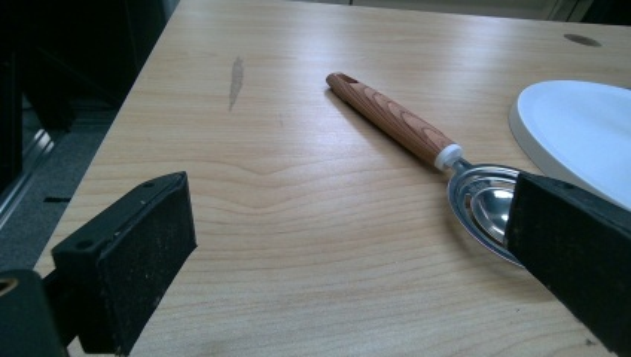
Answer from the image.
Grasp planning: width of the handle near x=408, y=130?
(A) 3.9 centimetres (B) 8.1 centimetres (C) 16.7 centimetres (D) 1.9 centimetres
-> D
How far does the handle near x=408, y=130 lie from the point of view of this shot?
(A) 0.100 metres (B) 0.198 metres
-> B
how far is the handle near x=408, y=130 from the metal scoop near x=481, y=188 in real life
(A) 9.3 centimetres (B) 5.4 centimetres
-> B
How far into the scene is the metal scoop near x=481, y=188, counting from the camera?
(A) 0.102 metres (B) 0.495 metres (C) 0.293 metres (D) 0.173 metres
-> D
